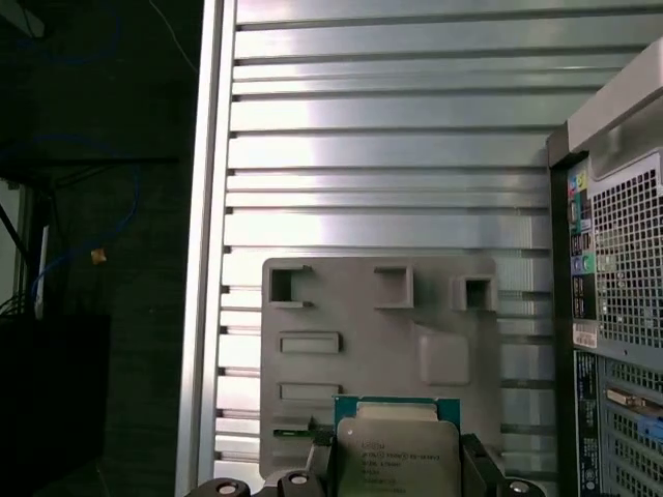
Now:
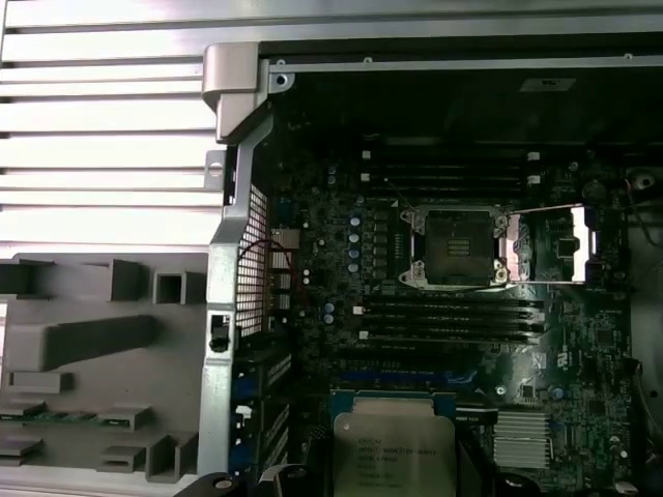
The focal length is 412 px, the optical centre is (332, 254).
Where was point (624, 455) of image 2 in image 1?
out of view
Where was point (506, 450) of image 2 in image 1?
out of view
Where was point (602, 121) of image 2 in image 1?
out of view
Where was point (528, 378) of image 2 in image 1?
out of view
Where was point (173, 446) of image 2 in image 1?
hidden
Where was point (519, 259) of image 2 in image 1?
out of view
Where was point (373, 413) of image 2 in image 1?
moved
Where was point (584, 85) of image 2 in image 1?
out of view
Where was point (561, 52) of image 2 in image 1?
out of view
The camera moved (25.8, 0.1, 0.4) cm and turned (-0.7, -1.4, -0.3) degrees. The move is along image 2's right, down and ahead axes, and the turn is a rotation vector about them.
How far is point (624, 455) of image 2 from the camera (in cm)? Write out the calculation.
Same point in image 1: out of view, so can't triangulate
Depth by eye ≈ 32.8 cm
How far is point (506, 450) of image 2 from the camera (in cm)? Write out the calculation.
Same point in image 1: out of view, so can't triangulate
Depth by eye ≈ 33.9 cm
